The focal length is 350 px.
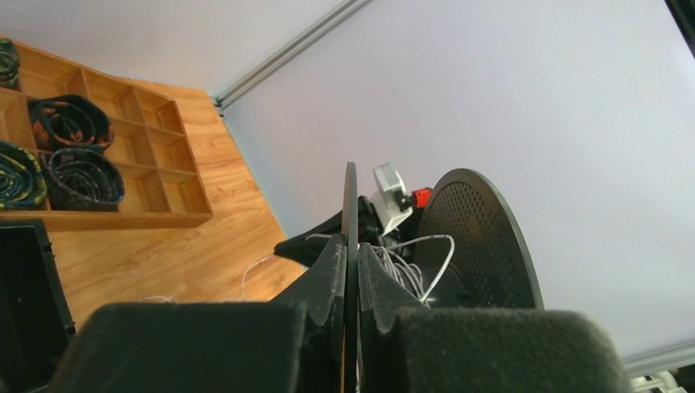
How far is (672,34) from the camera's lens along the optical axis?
26.29 inches

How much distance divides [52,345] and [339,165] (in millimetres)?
668

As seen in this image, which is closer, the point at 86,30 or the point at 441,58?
the point at 86,30

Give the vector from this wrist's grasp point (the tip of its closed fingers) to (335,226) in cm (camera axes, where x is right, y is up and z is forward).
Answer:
(-2.2, -1.4, 29.4)

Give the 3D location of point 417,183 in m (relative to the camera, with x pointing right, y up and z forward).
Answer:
(0.154, 0.039, 0.860)

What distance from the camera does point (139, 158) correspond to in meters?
0.60

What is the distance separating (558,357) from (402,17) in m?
0.90

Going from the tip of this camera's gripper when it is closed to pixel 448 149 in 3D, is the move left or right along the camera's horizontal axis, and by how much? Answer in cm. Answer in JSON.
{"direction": "right", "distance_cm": 22.2}

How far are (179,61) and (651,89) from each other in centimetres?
95.3

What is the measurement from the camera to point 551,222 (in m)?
0.78

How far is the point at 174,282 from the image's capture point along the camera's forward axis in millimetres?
564

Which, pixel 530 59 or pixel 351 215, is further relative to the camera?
pixel 530 59

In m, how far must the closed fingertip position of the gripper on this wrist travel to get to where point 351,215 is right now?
0.02

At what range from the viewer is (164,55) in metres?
0.69

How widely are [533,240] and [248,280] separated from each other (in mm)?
633

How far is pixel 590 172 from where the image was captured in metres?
0.74

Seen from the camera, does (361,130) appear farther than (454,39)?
Yes

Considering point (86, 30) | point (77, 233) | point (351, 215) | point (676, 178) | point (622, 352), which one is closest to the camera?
point (351, 215)

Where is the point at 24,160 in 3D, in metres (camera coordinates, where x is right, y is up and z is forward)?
(-0.384, 0.046, 0.408)

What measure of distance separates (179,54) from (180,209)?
1.045 ft

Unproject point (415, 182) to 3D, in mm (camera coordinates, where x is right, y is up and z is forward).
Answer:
(149, 43, 861)

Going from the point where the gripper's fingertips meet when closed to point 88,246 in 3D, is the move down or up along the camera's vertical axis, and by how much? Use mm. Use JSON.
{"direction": "down", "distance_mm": 45}

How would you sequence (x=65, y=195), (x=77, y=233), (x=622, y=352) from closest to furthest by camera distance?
(x=65, y=195) → (x=77, y=233) → (x=622, y=352)

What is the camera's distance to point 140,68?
27.02 inches

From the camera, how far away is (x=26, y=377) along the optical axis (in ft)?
1.18

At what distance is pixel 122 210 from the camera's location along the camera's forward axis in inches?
21.21

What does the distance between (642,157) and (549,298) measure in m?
0.36
